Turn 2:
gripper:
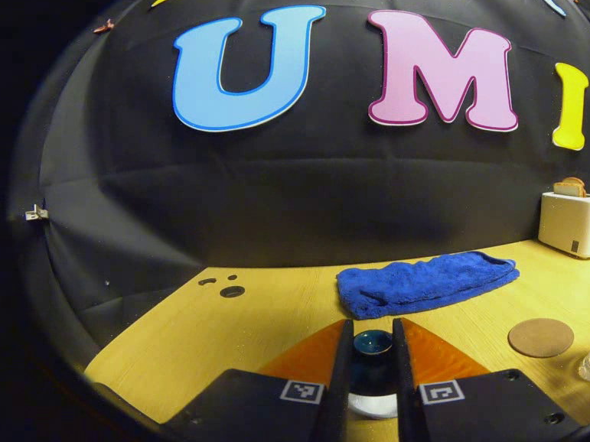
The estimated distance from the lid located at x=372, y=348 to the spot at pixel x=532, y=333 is 27 centimeters.
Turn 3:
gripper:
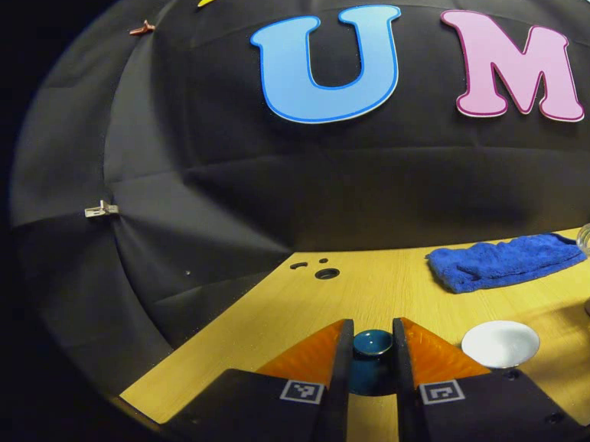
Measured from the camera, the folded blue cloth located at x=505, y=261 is 31 centimeters away.
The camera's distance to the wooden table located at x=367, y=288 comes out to 43 centimeters.
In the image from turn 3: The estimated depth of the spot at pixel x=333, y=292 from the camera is 45 centimeters.
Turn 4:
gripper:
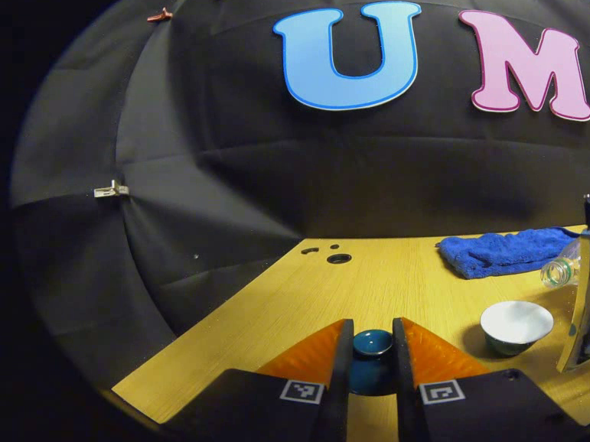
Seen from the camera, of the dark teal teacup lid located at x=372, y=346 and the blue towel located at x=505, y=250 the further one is the blue towel.
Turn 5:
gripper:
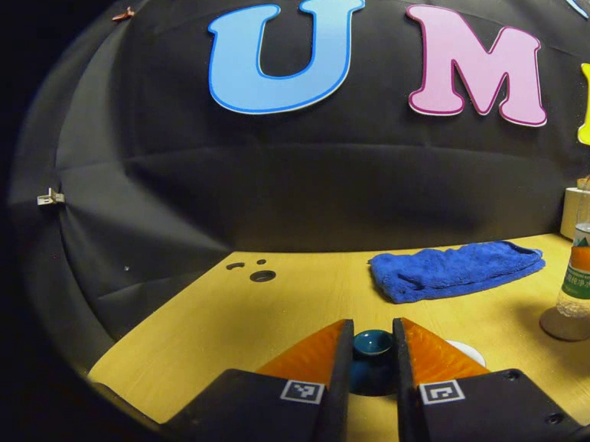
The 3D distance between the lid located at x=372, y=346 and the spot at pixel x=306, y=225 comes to 44 centimeters.
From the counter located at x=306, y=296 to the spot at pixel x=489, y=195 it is 46 centimeters.
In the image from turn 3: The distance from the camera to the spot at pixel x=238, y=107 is 50 centimeters.
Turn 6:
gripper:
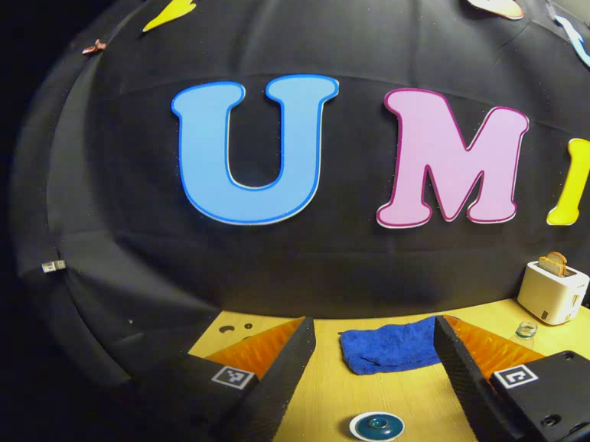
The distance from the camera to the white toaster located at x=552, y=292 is 33 centimeters.
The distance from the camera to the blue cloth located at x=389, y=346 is 46 centimeters.
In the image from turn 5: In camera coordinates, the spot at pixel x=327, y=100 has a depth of 40 centimeters.
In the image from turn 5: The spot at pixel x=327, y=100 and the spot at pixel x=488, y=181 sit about 39 centimeters from each other.
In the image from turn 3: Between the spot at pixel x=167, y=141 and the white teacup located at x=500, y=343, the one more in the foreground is the white teacup located at x=500, y=343.
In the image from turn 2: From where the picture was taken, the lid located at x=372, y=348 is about 11 centimeters away.
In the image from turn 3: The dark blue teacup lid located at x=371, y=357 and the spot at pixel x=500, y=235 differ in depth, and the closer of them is the dark blue teacup lid located at x=371, y=357.
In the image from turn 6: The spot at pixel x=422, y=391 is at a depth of 31 centimeters.
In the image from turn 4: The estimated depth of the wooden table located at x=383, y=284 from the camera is 40 centimeters.
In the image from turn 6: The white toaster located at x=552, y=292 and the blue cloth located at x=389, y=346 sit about 46 centimeters from each other.
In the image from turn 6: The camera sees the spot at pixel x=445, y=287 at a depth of 51 centimeters.
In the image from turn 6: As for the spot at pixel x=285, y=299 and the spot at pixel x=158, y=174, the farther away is the spot at pixel x=285, y=299.
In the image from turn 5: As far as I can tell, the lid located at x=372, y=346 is 11 centimeters from the camera.
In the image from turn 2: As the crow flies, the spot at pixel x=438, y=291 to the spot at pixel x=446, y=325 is 8 centimeters.
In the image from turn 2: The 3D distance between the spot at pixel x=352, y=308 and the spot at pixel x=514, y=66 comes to 68 centimeters.
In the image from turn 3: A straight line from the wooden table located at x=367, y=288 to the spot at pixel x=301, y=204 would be 27 centimeters long.
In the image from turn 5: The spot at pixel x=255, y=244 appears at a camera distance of 61 centimeters.
